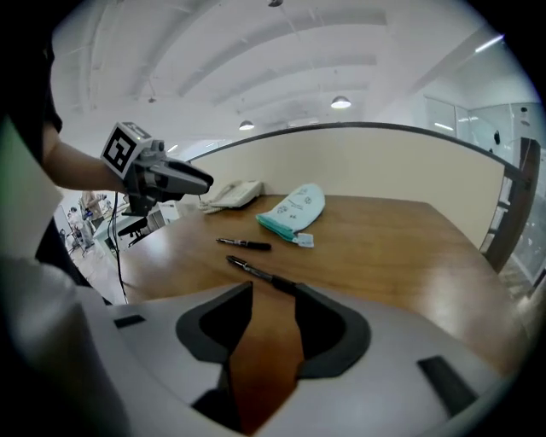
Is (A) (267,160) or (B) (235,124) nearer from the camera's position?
(A) (267,160)

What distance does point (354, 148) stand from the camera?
15.02 inches

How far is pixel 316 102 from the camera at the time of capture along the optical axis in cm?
359.1

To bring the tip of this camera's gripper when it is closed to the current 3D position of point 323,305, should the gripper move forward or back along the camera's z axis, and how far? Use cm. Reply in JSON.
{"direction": "back", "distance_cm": 3.9}

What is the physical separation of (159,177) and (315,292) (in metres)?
0.248

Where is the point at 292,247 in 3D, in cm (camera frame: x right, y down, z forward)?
(3.4, 5.6, 24.5)

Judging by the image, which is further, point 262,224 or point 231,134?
point 231,134

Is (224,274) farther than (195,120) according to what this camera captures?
No

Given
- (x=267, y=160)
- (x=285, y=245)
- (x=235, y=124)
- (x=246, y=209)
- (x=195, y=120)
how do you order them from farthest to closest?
1. (x=235, y=124)
2. (x=195, y=120)
3. (x=267, y=160)
4. (x=246, y=209)
5. (x=285, y=245)

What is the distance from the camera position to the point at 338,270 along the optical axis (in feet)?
0.583

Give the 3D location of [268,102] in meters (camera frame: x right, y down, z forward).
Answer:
(-0.240, -4.309, 3.848)

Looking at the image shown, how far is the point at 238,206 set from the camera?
0.453 metres

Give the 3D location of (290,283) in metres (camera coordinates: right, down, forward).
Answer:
(0.021, 0.088, 0.162)

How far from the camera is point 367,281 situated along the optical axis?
14.8cm

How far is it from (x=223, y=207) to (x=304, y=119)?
5332 millimetres

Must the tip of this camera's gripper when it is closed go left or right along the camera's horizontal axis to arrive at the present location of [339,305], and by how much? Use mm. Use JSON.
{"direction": "right", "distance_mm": 45}

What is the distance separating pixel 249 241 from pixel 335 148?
432mm

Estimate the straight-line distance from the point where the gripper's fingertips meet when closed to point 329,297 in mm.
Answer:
54

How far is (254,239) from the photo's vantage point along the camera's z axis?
285 millimetres

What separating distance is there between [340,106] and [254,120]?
320.1cm

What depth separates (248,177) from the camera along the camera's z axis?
1.999ft

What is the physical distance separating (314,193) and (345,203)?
138 millimetres

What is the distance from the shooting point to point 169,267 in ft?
0.717

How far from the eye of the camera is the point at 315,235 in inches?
10.48

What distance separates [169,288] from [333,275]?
273 mm

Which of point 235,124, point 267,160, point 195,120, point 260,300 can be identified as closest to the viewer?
point 260,300

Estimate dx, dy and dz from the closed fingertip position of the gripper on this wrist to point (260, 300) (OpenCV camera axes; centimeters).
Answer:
(-1.2, 5.5, 4.5)
